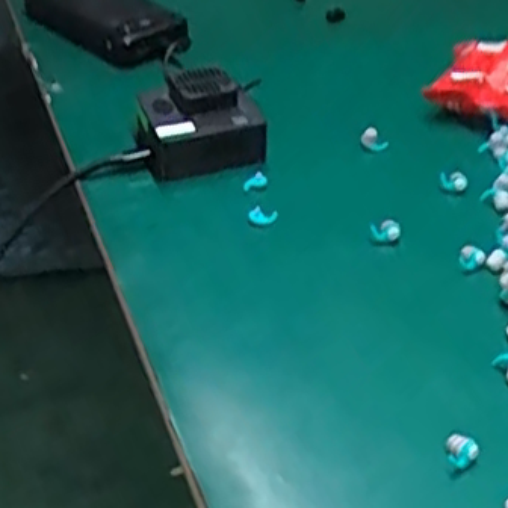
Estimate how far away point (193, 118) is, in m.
0.581
